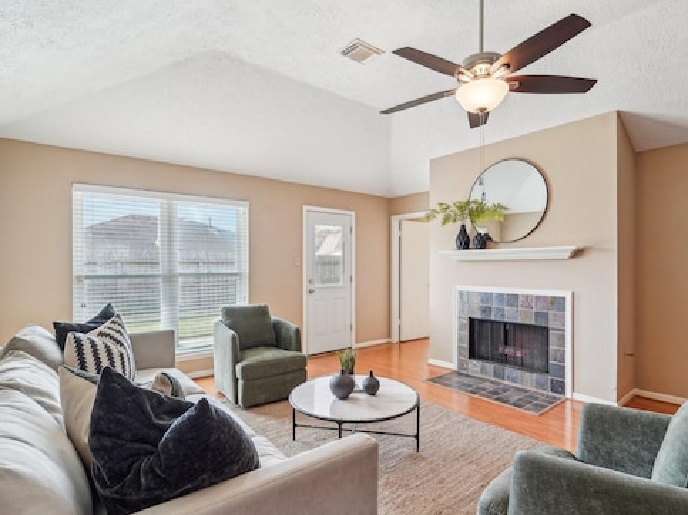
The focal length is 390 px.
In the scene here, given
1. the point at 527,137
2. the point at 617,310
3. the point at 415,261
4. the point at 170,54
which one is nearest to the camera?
the point at 170,54

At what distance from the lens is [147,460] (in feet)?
3.24

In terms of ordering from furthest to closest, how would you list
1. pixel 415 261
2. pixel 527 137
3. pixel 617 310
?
pixel 415 261 → pixel 527 137 → pixel 617 310

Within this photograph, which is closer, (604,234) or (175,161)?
(604,234)

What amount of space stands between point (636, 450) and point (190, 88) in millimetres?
3696

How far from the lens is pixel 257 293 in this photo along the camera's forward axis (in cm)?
472

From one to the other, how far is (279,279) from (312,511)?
3.93 m

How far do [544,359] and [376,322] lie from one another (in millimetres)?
2683

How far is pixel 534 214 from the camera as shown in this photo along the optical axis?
3.84 meters

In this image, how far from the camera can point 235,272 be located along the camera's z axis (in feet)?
15.1

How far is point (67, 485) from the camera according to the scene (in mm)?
954

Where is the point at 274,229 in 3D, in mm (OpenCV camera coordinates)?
(-869, -340, 4890)

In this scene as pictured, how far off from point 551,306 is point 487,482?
2023 millimetres

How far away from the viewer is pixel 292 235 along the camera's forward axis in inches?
199

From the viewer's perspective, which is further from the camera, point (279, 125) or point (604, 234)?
point (279, 125)

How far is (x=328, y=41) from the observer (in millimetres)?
2800

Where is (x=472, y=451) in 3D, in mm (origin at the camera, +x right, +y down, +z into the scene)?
(858, 1305, 2596)

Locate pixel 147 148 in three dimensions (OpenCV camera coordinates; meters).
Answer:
(-1.91, -1.05, 3.83)

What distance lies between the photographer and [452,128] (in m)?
4.21

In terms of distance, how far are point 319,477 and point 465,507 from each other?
1323 millimetres

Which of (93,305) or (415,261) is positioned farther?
(415,261)

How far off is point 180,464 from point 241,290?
12.3ft

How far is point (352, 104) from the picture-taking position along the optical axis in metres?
4.06
